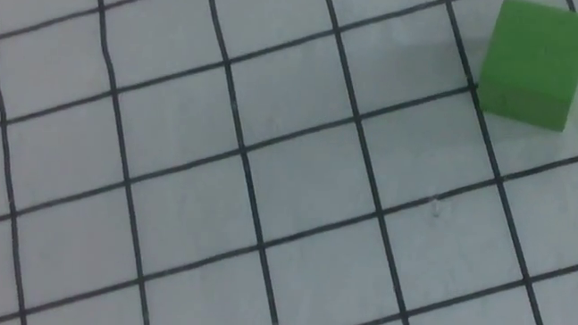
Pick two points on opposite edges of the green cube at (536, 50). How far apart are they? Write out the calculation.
Physical size ≈ 4.5 cm
Edges: (517, 120), (549, 6)
Size in pixels = √((549 − 517)² + (120 − 6)²) = 118 px
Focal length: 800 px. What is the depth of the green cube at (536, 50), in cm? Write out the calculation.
Depth = focal length × physical size ÷ size in pixels = 800 × 4.5 ÷ 118 = 30.5 cm
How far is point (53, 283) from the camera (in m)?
0.32
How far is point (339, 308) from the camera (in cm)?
30.7
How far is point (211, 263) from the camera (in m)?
0.32
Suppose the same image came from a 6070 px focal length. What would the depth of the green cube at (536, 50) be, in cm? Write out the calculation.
Depth = focal length × physical size ÷ size in pixels = 6070 × 4.5 ÷ 118 = 231.5 cm
